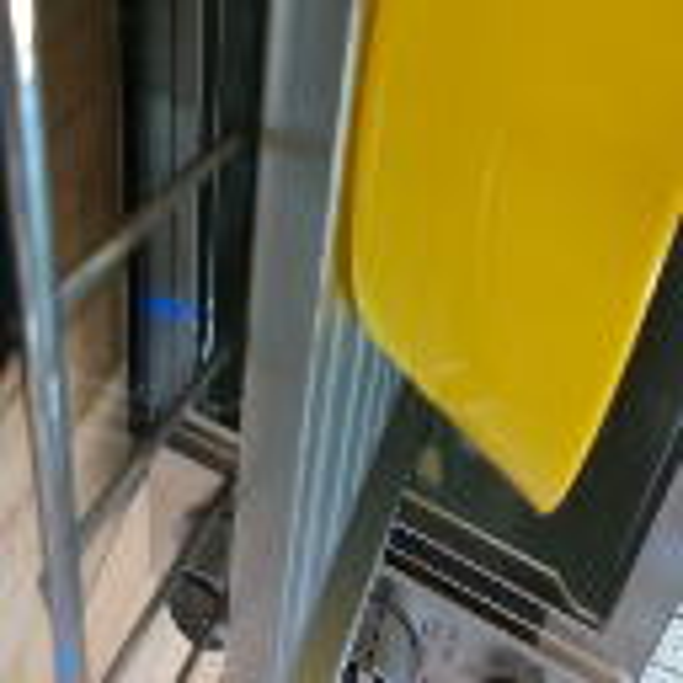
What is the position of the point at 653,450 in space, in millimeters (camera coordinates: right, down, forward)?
(109, 29, 234)

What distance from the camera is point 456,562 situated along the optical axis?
259 mm

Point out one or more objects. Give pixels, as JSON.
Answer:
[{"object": "yellow dish", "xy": [509, 242]}]

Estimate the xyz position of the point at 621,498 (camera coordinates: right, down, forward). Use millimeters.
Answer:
(102, 44, 243)

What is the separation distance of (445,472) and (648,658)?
88 mm

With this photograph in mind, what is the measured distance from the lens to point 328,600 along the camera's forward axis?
0.712 ft

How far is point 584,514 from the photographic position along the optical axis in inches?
10.08

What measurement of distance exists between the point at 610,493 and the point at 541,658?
54 mm

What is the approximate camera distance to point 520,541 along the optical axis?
0.853 ft

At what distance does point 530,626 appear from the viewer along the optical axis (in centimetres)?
25.4

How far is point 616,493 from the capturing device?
0.246m

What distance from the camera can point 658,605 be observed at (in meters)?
0.236

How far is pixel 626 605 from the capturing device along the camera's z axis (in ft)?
0.789

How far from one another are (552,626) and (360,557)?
8.1 centimetres

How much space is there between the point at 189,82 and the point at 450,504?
154 mm
